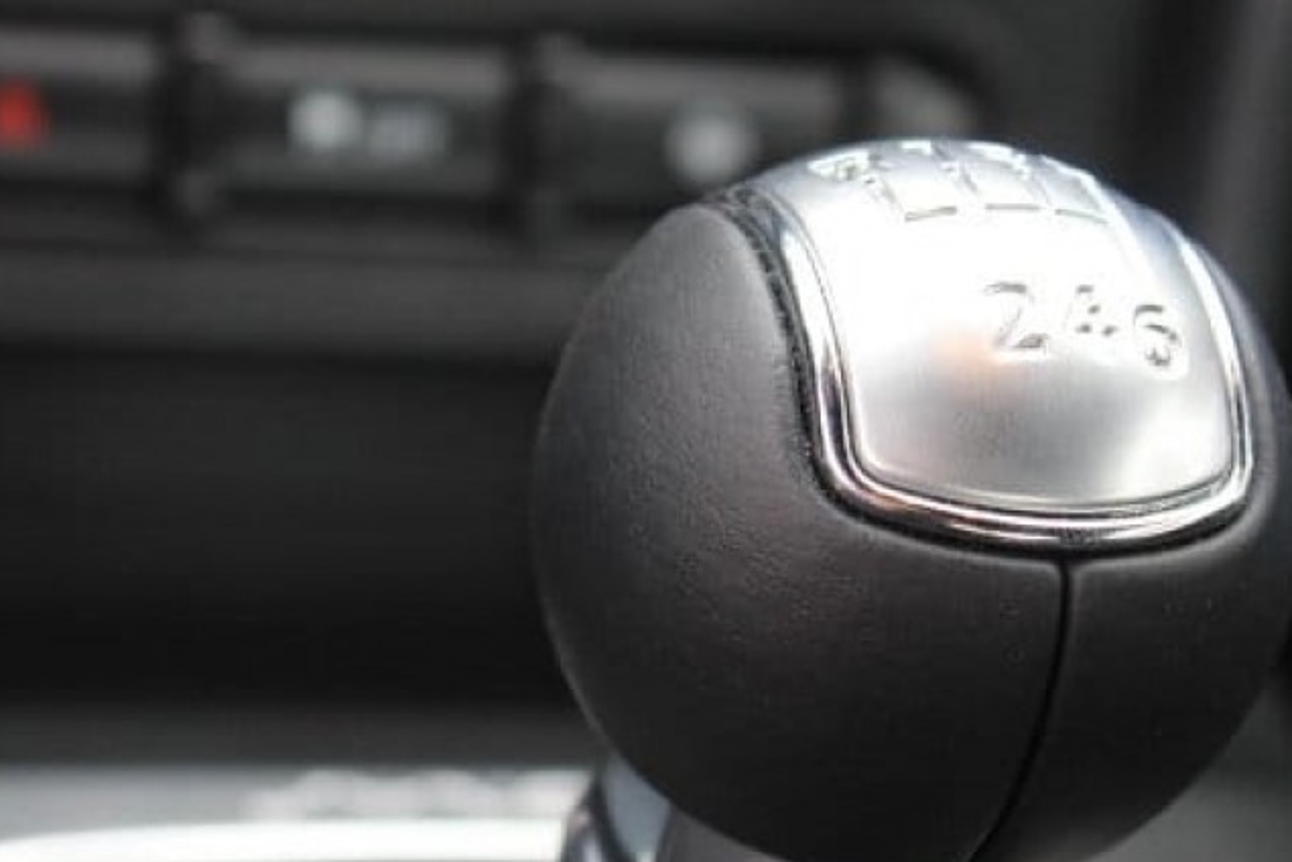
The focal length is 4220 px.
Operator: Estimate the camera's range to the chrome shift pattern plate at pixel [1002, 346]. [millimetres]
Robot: Estimated at 288 millimetres.
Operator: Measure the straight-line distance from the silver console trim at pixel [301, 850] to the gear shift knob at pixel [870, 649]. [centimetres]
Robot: That's roughly 15.0 centimetres.
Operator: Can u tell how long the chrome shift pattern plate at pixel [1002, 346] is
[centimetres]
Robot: I'd put the chrome shift pattern plate at pixel [1002, 346] at 4.1 centimetres.
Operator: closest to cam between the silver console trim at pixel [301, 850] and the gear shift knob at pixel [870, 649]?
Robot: The gear shift knob, by the look of it.
